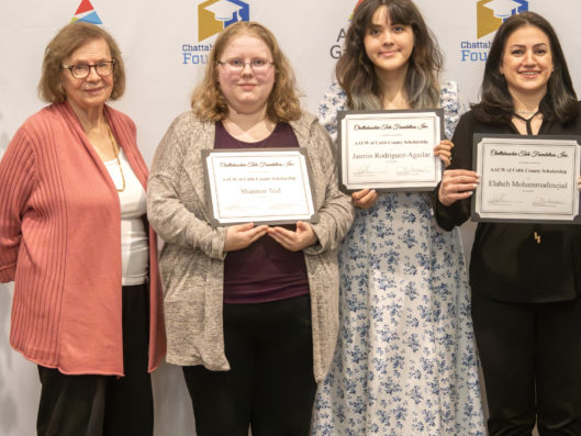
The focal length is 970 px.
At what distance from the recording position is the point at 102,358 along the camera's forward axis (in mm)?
2908

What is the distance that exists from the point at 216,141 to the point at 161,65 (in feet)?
1.91

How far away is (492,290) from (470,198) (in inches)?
11.4

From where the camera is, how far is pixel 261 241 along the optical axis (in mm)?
2914

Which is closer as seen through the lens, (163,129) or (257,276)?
(257,276)

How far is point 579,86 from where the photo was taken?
332 cm

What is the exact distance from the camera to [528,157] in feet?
9.33

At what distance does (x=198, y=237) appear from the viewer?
2824mm

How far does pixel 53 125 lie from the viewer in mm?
2991

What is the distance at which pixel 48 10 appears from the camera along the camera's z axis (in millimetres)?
3433

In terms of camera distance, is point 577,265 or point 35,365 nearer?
point 577,265

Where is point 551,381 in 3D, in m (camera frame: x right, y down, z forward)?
(0.81, 0.51, 2.96)

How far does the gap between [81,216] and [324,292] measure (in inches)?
29.4

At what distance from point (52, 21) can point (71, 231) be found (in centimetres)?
90

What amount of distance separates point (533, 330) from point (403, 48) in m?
0.95

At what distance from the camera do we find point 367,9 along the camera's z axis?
3.00 meters

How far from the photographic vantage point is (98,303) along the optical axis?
2.93 metres

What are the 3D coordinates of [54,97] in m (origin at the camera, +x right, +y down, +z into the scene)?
(-0.71, -0.36, 3.03)

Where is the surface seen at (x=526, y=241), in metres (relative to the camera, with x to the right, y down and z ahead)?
(0.71, 0.07, 2.91)

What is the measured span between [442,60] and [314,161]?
0.56 m
